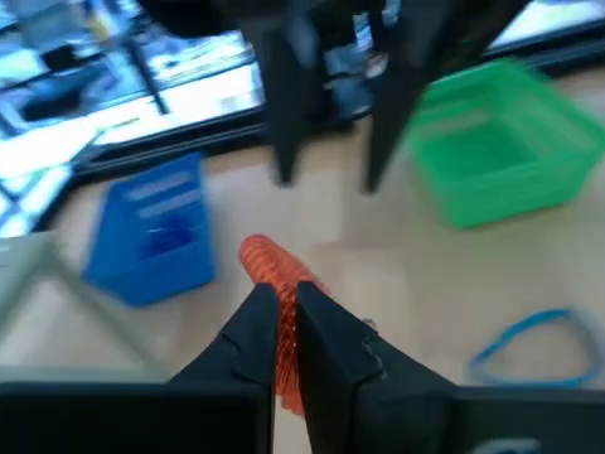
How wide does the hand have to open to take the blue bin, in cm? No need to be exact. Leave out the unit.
12

